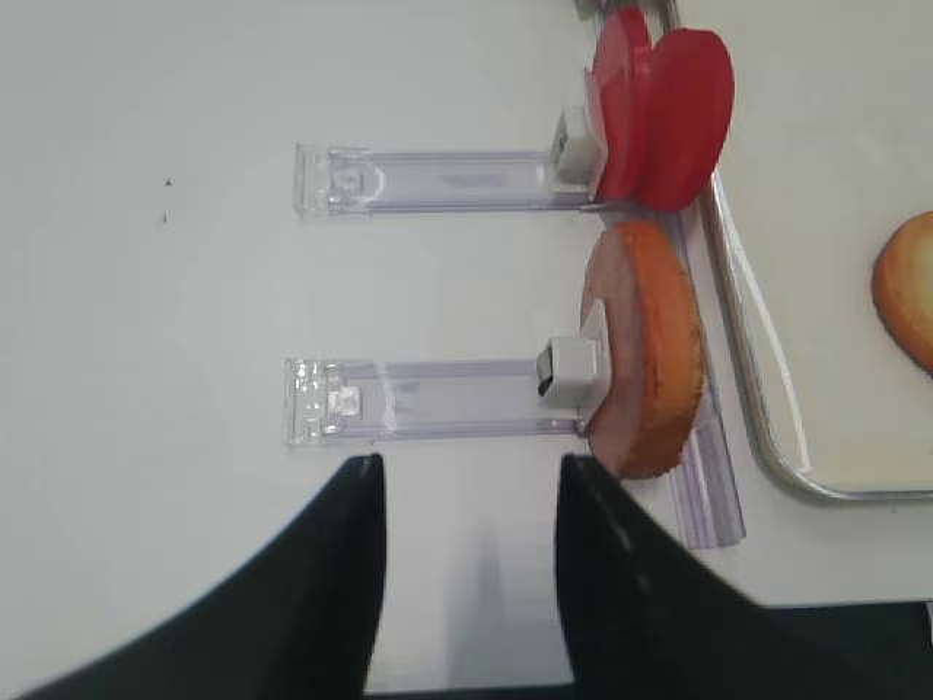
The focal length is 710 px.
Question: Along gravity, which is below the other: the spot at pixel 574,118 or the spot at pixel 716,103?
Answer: spot at pixel 574,118

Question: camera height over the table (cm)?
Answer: 30.0

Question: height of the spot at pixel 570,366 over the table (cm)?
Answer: 4.4

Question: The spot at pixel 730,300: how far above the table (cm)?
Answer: 0.0

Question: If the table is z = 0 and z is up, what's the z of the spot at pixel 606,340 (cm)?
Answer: 6.0

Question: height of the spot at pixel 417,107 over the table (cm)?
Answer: 0.0

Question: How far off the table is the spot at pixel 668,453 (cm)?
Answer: 6.9

